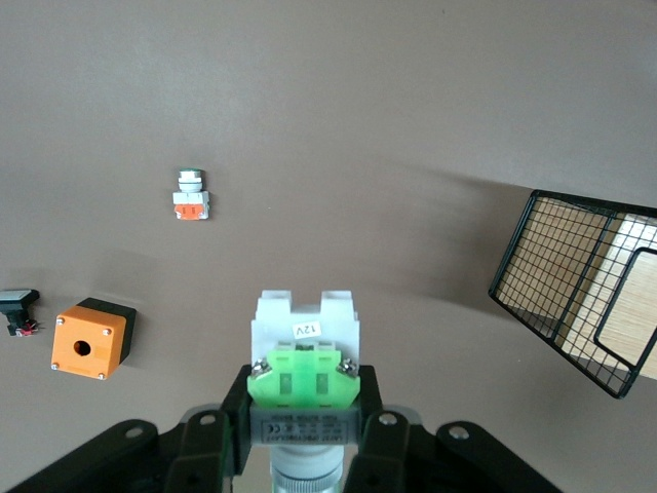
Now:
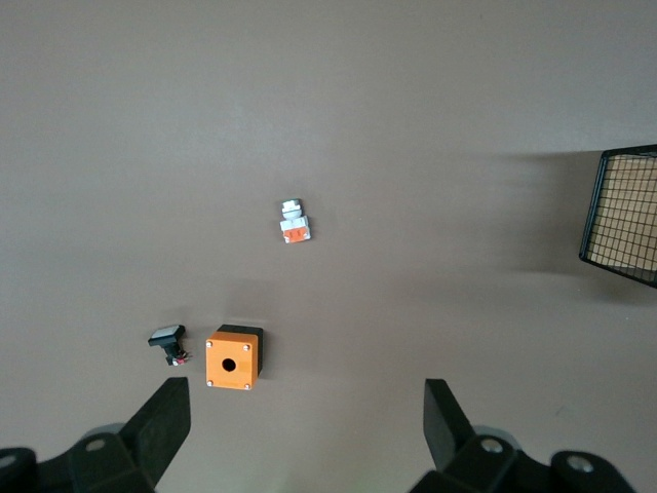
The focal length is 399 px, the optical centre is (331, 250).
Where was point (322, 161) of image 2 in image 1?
[237, 133]
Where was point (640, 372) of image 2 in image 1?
[518, 413]
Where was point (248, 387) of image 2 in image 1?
[103, 377]
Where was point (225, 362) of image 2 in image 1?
[78, 344]
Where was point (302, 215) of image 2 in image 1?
[202, 189]
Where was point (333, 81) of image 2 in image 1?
[265, 41]
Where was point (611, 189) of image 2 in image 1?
[532, 231]
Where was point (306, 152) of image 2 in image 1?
[219, 117]
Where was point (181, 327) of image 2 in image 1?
[33, 292]
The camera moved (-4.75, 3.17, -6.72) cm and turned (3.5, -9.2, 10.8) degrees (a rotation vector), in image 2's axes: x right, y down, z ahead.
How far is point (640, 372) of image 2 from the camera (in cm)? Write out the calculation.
Same point in image 1: (518, 413)
Lens distortion: small
With the camera's turn undone = (518, 413) rotated by (-3.5, 9.2, -10.8) degrees = (644, 411)
Shift in y = 411 - 372 = 39 px
Pixels from centre = 411 - 250 = 161 px
Depth = (focal length × move down - pixels from centre × move ahead) / shift = (399 × 3.17 - 161 × (-6.72)) / 39 = (1264.83 - (-1081.92)) / 39 = 2346.75 / 39 = 60.2 cm
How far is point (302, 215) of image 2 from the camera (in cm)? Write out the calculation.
Same point in image 1: (202, 189)
Lens distortion: small
With the camera's turn undone = (202, 189) rotated by (-3.5, 9.2, -10.8) degrees = (264, 234)
Shift in x = 264 - 302 = -38 px
Pixels from centre = 264 - 331 = -67 px
Depth = (focal length × move right - pixels from centre × move ahead) / shift = (399 × (-4.75) - (-67) × (-6.72)) / (-38) = (-1895.25 - 450.24) / (-38) = -2345.49 / (-38) = 61.7 cm
